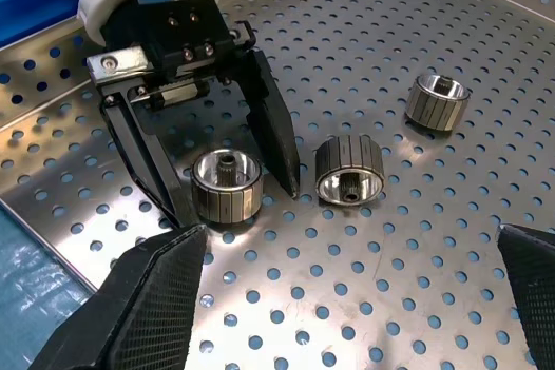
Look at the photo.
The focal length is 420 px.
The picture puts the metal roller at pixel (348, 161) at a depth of 202 millimetres.
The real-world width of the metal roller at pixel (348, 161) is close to 33 millimetres.
